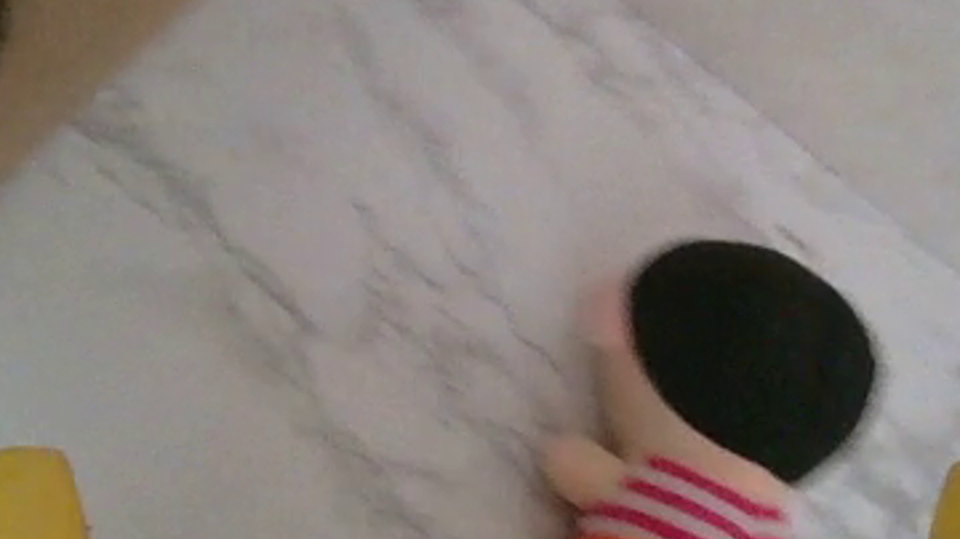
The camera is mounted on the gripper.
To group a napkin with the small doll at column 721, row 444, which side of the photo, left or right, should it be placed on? right
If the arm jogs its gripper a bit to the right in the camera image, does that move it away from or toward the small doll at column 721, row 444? toward
